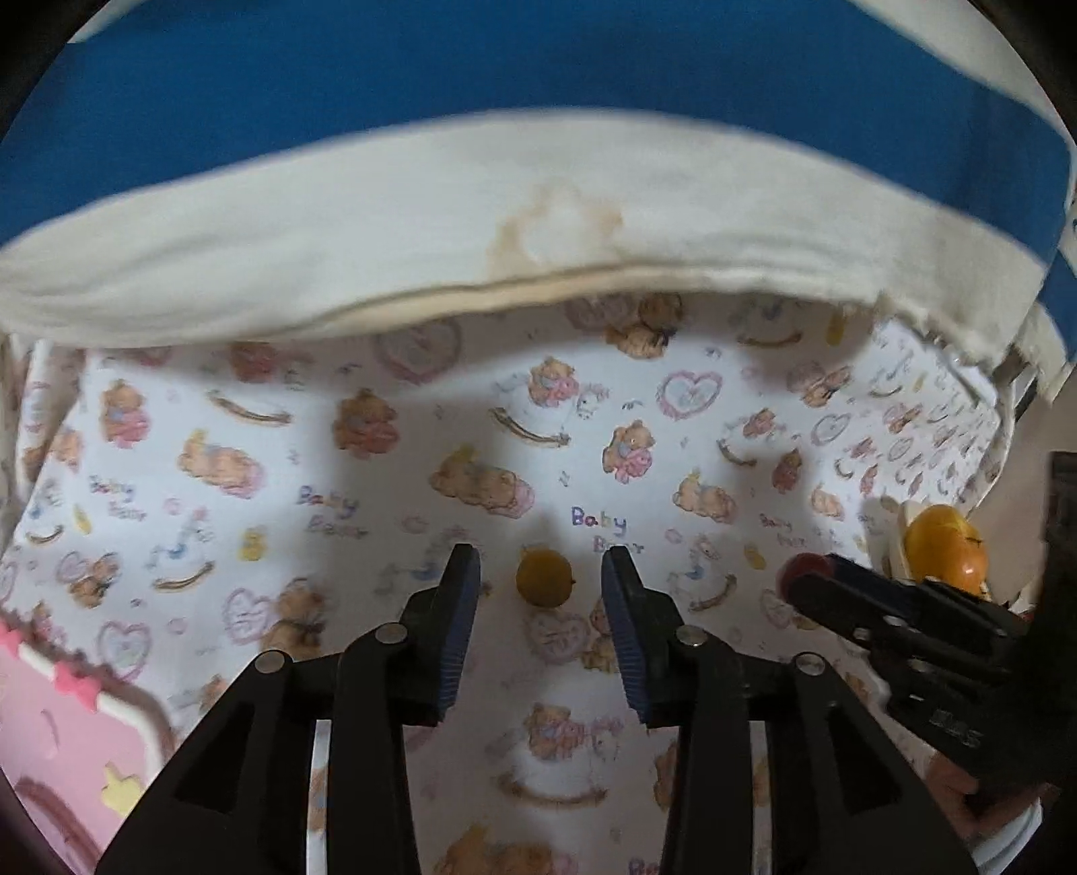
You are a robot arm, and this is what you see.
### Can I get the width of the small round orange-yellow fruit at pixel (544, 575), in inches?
1 in.

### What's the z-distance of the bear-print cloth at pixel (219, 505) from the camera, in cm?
16 cm.

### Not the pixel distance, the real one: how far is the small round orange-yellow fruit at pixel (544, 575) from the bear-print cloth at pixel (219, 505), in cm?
16 cm.

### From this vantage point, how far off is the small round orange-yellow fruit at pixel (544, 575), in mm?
175 mm.

